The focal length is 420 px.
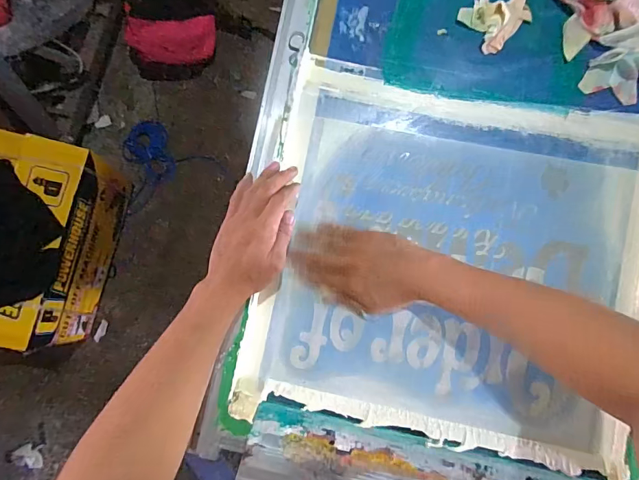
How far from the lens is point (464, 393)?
1.648ft

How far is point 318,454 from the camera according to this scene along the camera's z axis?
454 millimetres

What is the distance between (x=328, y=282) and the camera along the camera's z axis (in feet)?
1.664

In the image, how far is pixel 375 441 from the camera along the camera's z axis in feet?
1.529

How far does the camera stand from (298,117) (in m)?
0.543

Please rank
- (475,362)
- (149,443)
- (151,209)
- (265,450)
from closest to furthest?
(149,443)
(265,450)
(475,362)
(151,209)

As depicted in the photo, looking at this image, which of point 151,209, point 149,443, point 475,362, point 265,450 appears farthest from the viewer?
point 151,209

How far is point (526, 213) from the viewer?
514 millimetres

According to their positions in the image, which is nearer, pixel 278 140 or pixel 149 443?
pixel 149 443

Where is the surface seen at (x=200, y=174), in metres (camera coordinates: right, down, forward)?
(-0.461, -0.256, 1.625)

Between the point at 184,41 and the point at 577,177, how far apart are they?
1498 mm

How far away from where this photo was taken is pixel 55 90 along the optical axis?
147.6cm

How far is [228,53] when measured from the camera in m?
1.629

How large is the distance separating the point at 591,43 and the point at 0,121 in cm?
167.2

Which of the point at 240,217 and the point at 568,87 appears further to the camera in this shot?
the point at 568,87

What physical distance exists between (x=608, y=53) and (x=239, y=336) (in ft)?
1.884

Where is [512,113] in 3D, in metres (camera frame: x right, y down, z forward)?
(0.244, -0.160, 0.520)

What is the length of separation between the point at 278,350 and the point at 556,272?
14.06 inches

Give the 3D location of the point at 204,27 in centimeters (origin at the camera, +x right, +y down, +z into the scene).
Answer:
(-43.5, -80.1, 157.5)

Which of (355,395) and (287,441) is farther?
(355,395)

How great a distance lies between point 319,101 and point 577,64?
33.0 cm

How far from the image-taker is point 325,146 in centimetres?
52.9

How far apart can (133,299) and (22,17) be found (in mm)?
1009
